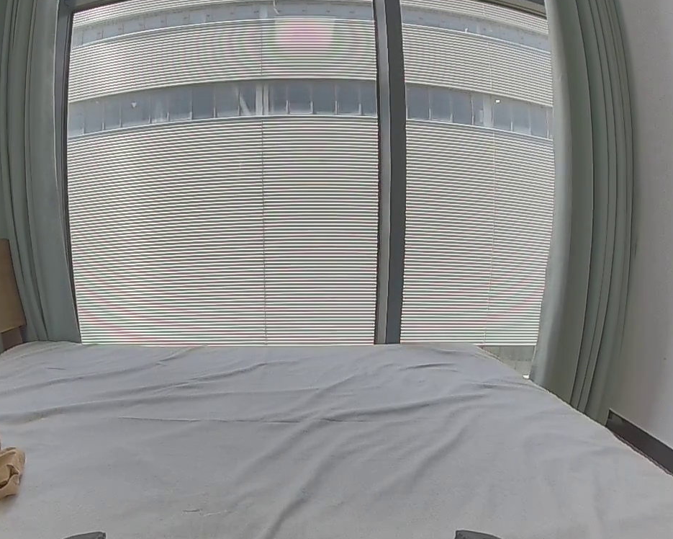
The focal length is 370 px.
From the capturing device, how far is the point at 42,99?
1224 millimetres

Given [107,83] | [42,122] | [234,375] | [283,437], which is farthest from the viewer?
[107,83]

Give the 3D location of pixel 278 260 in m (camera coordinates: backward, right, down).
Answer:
(-1.589, -0.246, -0.041)

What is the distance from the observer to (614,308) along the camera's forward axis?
1.467 m

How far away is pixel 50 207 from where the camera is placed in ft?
4.198

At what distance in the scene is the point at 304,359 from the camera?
4.136 ft

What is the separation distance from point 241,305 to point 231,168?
1.929 ft

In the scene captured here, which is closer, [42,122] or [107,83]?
[42,122]

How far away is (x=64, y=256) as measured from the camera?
1.332 meters

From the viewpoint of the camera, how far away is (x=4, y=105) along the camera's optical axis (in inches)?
46.97

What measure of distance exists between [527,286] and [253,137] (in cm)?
133.9

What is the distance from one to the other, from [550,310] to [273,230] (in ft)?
4.042

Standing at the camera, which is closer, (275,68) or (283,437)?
(283,437)

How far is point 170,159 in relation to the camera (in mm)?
1504

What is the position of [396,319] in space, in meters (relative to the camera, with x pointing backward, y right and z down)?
(-1.530, 0.247, 0.200)

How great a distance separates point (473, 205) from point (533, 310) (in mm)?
539

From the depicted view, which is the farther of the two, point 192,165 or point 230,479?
point 192,165

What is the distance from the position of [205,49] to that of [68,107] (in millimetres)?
679

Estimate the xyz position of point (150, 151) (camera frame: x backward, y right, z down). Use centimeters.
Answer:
(-149.1, -78.2, -53.7)

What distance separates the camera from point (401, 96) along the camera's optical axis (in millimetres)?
1491

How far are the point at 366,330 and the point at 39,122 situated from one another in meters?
1.667

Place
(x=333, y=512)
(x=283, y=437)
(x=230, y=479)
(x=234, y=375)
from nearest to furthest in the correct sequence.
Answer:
1. (x=333, y=512)
2. (x=230, y=479)
3. (x=283, y=437)
4. (x=234, y=375)

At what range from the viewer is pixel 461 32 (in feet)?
5.152
